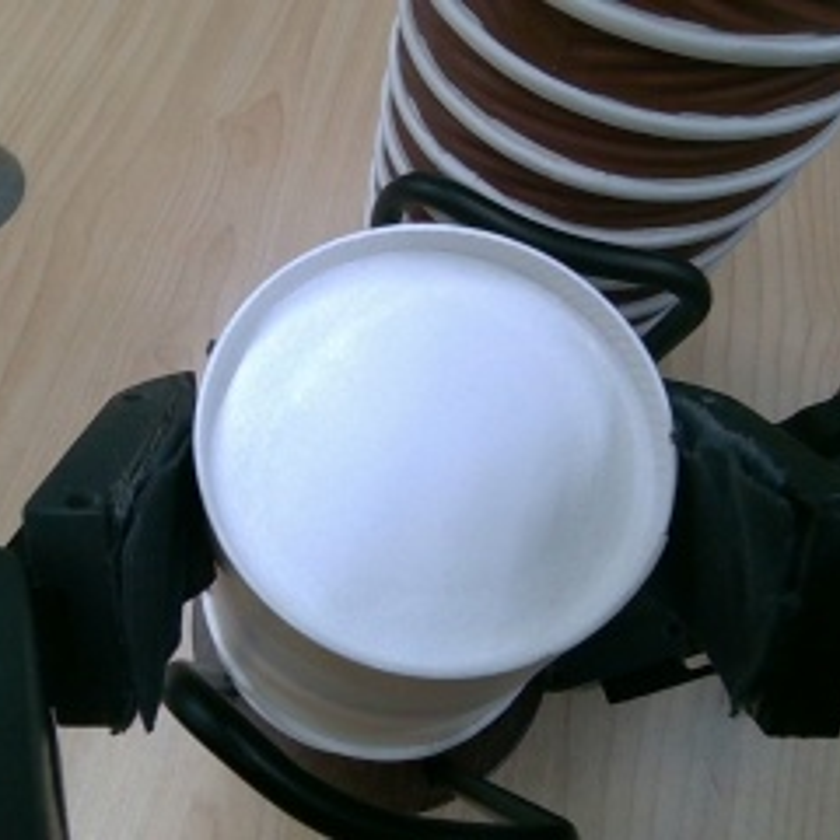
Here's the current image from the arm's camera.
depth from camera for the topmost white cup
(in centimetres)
8.8 cm
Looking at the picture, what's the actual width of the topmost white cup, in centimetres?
5.5 cm
